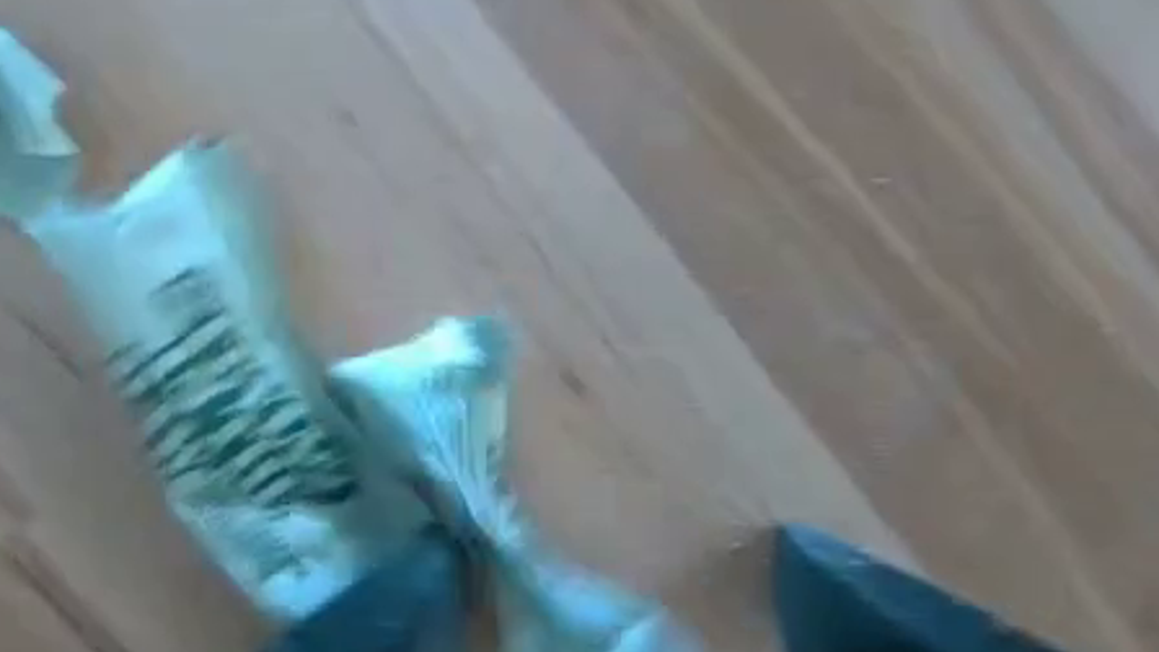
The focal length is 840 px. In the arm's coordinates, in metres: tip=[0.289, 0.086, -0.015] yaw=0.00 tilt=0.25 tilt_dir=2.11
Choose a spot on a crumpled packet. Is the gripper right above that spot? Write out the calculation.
Crumpled packet: pixel (485, 503)
Spot straight below the gripper: (631, 554)
Error right in the picture ≈ -0.017 m
Error up in the picture ≈ 0.008 m
Picture right, in the arm's axes = (cos(yaw), sin(yaw)) = (cos(0.00), sin(0.00)) = (1.000, 0.000)
Picture up, in the arm's axes = (-sin(yaw), cos(yaw)) = (0.000, 1.000)
Move = error right × picture right + error up × picture up = -0.017 × (1.000, 0.000) + 0.008 × (0.000, 1.000) = (-0.017, 0.008) m
New position = tip + move = (0.289, 0.086) + (-0.017, 0.008) = (0.272, 0.094) m
Length of the move = √((-0.017)² + 0.008²) = 0.019 m
Lined up (within 0.02 m)? 0.019 < 0.02, so yes
